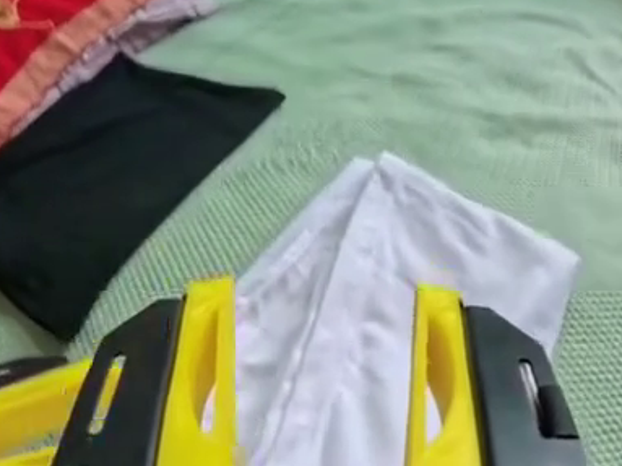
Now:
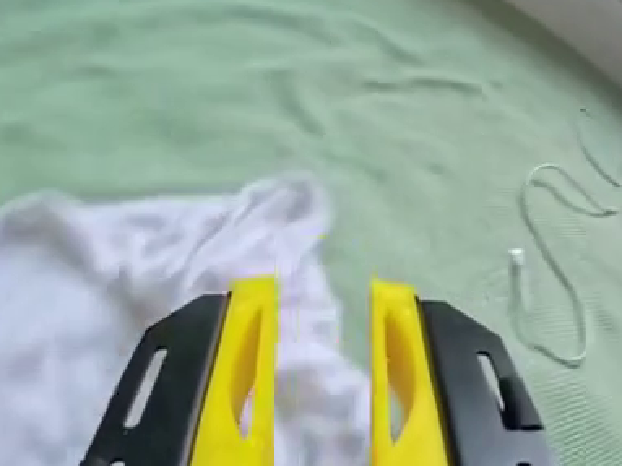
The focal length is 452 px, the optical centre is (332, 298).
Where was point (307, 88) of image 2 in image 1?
[593, 62]
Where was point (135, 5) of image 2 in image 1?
[440, 10]
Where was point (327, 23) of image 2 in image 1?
[579, 22]
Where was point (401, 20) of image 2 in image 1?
out of view
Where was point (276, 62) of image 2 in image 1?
[563, 46]
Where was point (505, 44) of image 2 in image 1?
out of view
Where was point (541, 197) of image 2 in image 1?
out of view
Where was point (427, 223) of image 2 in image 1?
out of view
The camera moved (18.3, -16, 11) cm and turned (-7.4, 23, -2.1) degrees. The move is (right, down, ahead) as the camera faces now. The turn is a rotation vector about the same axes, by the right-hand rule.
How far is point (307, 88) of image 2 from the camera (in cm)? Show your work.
Match in image 1: (593, 62)
Lens distortion: too large to triangulate
Estimated depth ≈ 48.4 cm
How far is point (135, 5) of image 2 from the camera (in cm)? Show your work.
Match in image 1: (440, 10)
Lens distortion: too large to triangulate
Estimated depth ≈ 45.1 cm
